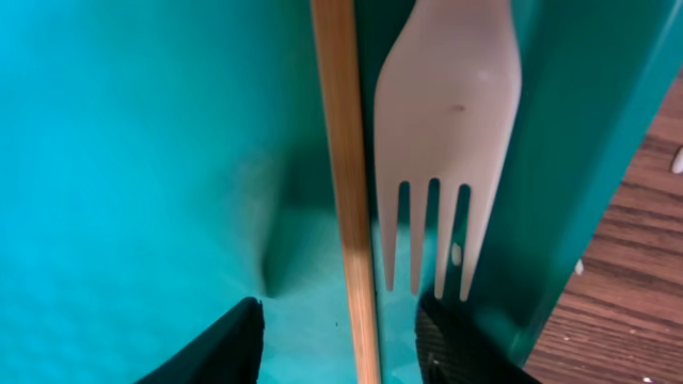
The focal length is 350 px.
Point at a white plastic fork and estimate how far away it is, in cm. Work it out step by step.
Position in the image: (448, 118)
Edge pixels: (374, 136), (506, 153)
Apparent span = sqrt((506 - 374)^2 + (153 - 136)^2) = 133 px
Real span ≈ 2.5 cm
Depth = focal length * real span / apparent span = 350 * 2.5 / 133 = 6.6 cm
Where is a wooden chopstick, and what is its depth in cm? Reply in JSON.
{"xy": [342, 160], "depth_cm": 7.5}
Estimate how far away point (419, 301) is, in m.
0.093
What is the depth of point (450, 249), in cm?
8.2
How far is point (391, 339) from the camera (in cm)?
10.2
